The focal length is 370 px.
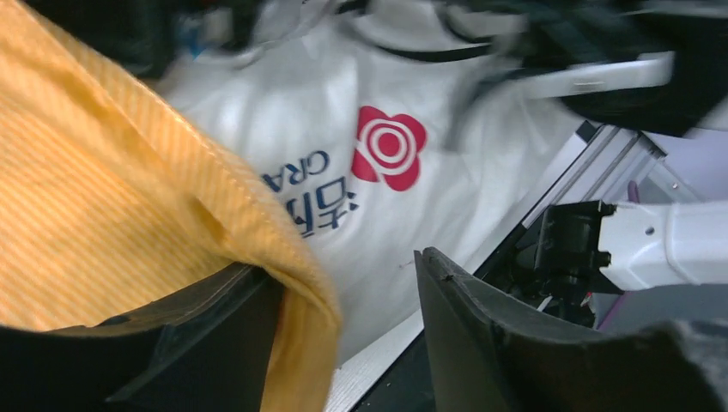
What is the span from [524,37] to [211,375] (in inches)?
5.69

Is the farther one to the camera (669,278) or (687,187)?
(687,187)

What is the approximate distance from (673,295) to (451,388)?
560mm

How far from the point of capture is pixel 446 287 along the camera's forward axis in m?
0.100

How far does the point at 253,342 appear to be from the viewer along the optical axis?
109mm

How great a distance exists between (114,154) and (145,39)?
0.035 meters

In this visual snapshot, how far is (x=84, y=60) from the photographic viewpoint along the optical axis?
10.2cm

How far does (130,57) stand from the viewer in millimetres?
103

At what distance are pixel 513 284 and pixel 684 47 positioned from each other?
0.359m

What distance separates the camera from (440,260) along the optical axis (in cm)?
12.2

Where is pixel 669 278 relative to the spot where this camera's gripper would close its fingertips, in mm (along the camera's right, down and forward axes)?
(244, 36, 136)

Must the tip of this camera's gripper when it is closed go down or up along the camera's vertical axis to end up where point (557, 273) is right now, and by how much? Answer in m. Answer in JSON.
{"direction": "down", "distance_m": 0.041}

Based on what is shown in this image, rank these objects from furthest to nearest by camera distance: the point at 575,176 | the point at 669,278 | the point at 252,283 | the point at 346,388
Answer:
1. the point at 575,176
2. the point at 346,388
3. the point at 669,278
4. the point at 252,283

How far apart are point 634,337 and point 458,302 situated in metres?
0.055

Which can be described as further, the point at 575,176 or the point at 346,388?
the point at 575,176

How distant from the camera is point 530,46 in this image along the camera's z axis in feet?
0.446

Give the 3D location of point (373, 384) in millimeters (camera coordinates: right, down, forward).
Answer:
(12, 186, 397)

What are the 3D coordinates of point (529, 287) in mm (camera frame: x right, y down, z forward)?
(193, 88, 427)

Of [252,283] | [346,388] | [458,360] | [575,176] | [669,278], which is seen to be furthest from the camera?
[575,176]

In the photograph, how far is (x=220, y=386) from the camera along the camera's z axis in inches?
3.34

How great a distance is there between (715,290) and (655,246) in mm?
345

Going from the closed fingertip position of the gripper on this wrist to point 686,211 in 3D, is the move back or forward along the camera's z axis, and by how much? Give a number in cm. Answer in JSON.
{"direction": "forward", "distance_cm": 12.9}

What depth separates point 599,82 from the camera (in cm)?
13.0

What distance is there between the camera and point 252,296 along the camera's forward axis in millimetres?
107

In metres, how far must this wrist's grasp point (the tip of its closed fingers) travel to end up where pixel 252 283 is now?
0.049

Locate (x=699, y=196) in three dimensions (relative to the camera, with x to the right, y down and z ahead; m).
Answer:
(0.500, -0.022, 0.544)

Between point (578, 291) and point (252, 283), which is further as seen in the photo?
point (578, 291)
